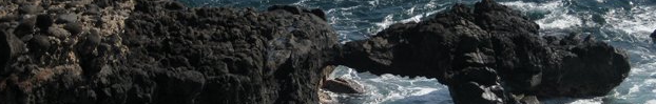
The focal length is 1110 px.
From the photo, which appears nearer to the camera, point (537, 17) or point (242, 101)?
point (242, 101)

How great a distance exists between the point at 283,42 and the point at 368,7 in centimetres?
2234

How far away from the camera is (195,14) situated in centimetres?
2302

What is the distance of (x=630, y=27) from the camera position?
43.4 metres

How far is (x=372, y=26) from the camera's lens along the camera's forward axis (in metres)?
42.5

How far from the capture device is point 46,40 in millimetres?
18617

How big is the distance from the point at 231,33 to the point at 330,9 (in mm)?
22847

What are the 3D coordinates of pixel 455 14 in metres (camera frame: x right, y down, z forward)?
(3.25, -0.97, 28.44)

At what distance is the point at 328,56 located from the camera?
26.4 m

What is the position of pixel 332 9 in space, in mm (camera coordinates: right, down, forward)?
(194, -1720, 45415)

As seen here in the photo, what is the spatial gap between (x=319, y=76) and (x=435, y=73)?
3.12 m

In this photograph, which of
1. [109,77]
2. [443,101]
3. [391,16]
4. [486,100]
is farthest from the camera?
[391,16]

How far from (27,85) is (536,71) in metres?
14.7

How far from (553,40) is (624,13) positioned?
16.4 meters

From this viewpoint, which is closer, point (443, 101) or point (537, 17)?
point (443, 101)

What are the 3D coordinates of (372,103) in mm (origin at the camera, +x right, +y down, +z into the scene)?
(1279, 1474, 31744)

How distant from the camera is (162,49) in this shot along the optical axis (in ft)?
70.1

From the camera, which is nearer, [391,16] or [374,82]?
[374,82]

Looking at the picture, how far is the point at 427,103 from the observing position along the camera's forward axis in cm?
3162

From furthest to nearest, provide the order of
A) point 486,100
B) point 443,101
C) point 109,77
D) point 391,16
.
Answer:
point 391,16
point 443,101
point 486,100
point 109,77

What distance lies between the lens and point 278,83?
24214 mm

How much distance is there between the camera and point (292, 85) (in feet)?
80.3

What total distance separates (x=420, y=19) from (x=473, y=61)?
17.4 meters
